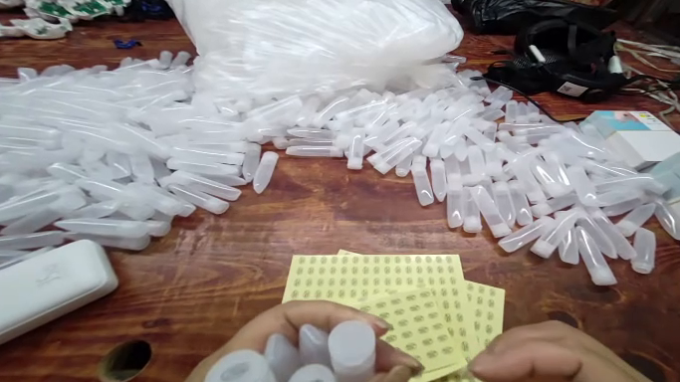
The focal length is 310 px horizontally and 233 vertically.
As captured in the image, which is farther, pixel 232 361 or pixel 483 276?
pixel 483 276

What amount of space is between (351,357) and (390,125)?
34.8 cm

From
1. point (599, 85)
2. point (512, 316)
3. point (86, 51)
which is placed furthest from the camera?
point (86, 51)

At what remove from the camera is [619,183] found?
12.62 inches

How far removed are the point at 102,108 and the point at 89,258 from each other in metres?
0.278

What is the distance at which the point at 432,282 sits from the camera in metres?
0.295

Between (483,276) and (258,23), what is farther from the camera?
(258,23)

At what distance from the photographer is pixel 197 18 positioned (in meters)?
0.432

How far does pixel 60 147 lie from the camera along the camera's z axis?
40.0 centimetres

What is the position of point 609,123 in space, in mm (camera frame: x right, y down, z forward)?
(381, -124, 376)

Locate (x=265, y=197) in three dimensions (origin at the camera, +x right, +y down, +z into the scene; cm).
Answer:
(-8.0, 0.7, 37.8)

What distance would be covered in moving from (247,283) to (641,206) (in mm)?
437

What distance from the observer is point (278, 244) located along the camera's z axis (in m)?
0.336

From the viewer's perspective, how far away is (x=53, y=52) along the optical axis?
2.127 ft

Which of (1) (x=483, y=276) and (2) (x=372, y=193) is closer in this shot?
(1) (x=483, y=276)

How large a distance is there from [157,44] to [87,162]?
17.79 inches

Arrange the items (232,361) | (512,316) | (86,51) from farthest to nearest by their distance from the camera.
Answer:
1. (86,51)
2. (512,316)
3. (232,361)

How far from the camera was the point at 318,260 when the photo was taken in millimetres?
320

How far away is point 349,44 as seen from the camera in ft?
1.236

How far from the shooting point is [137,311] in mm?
309

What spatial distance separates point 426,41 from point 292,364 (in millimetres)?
444

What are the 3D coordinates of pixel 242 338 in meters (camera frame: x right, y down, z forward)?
(-0.038, 0.081, 0.154)

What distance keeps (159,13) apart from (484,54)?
796 millimetres
